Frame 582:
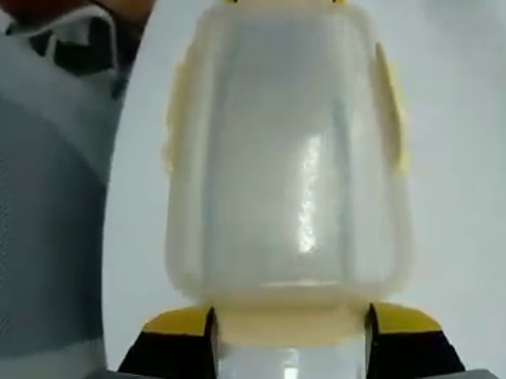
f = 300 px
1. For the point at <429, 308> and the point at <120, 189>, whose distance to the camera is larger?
point at <120, 189>
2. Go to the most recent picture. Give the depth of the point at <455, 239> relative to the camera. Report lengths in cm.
21.2
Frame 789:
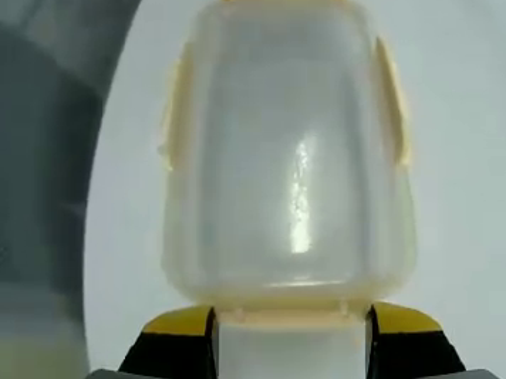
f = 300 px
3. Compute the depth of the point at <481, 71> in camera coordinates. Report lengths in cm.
21.0
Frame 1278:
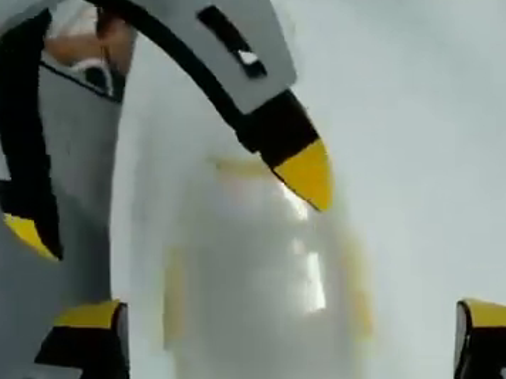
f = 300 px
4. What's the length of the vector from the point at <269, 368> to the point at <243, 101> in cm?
20.7
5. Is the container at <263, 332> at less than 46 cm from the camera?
Yes.
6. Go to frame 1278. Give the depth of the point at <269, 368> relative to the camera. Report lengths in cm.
20.8
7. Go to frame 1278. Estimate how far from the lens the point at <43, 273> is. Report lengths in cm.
22.8
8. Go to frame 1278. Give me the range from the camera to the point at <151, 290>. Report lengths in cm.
25.1
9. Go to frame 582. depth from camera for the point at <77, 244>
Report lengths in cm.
24.9
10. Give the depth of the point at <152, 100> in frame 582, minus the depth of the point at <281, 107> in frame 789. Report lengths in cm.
8.2
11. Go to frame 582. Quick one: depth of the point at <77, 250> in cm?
24.9
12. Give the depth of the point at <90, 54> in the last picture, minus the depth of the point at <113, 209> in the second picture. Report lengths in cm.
34.4
